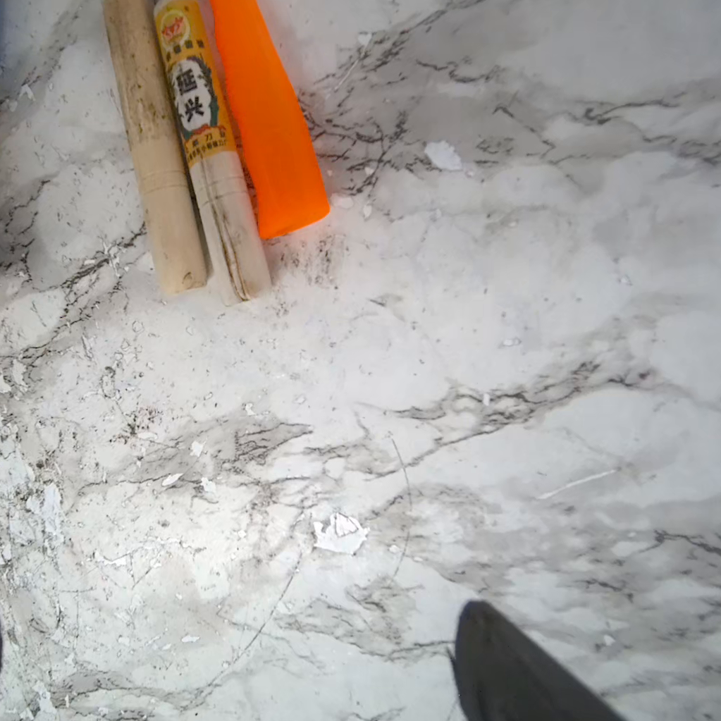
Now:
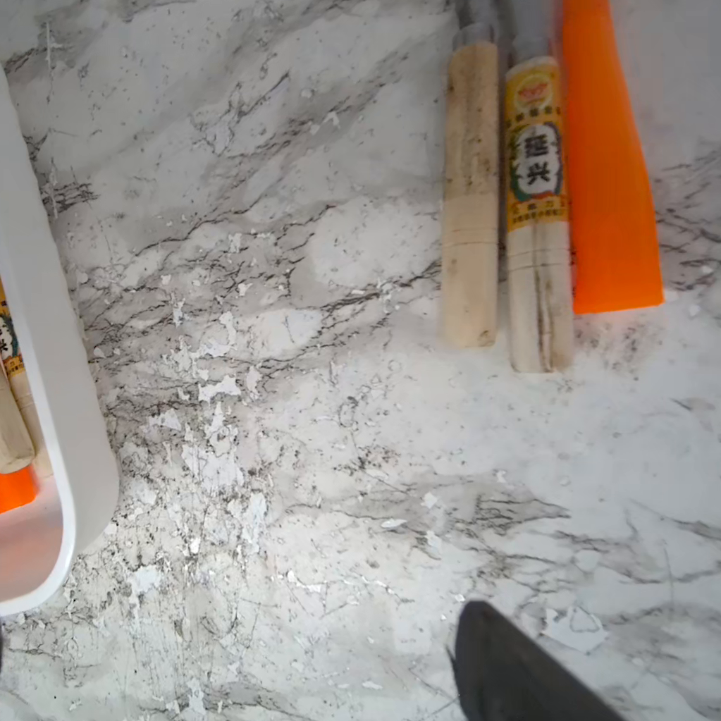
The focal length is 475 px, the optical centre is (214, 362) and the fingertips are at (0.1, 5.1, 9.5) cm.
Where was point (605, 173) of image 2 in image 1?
[257, 95]
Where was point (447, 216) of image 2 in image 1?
[136, 167]
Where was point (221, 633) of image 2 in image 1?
[51, 630]
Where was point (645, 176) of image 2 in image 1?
[292, 92]
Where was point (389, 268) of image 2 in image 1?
[110, 231]
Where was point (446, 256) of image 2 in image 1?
[145, 208]
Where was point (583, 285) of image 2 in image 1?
[263, 209]
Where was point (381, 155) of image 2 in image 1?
[78, 120]
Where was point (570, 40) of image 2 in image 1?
out of view
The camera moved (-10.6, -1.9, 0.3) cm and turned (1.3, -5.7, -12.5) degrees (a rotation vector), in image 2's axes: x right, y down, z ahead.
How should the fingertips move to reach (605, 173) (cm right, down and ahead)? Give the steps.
Same point in image 1: (257, 95)
Lens distortion: small
With the camera's turn undone = (257, 95) rotated by (-1.3, 5.7, 12.5) degrees = (361, 125)
Parallax in x = 361 - 605 = -244 px
Pixels from centre = 361 - 214 = 147 px
Depth = (focal length * move right - pixels from centre * move ahead) / parallax = (475 * (-10.6) - 147 * 0.3) / (-244) = (-5035 - 44.1) / (-244) = -5079.1 / (-244) = 20.8 cm
Right of the camera: about 17.1 cm
Down from the camera: about -7.8 cm
From the fingertips = (right, down, depth) - fingertips = (17.1, -7.8, 20.8) - (0.1, 5.1, 9.5) = (17.0, -12.9, 11.3) cm
Between the fingers? no
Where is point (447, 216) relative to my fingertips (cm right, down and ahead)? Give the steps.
Same point in image 1: (136, 167)
Lens distortion: small
With the camera's turn undone = (136, 167) rotated by (-1.3, 5.7, 12.5) degrees = (226, 174)
Parallax in x = 226 - 447 = -221 px
Pixels from centre = 226 - 214 = 12 px
Depth = (focal length * move right - pixels from centre * move ahead) / parallax = (475 * (-10.6) - 12 * 0.3) / (-221) = (-5035 - 3.6) / (-221) = -5038.6 / (-221) = 22.8 cm
Right of the camera: about 11.2 cm
Down from the camera: about -6.6 cm
From the fingertips = (right, down, depth) - fingertips = (11.2, -6.6, 22.8) - (0.1, 5.1, 9.5) = (11.1, -11.7, 13.3) cm
Between the fingers? no
